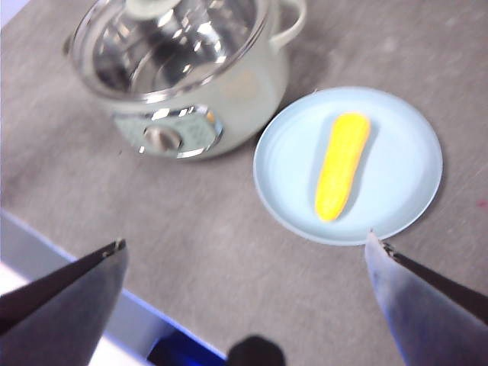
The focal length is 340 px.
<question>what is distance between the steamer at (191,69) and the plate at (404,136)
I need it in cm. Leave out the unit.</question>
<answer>30.2</answer>
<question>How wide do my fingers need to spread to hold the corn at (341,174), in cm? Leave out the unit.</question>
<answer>3.6</answer>
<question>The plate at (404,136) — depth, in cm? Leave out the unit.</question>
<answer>39.9</answer>
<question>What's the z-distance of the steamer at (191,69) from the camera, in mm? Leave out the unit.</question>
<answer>496</answer>
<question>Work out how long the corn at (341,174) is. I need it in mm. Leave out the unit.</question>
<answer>128</answer>
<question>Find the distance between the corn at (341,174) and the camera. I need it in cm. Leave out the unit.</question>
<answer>36.4</answer>
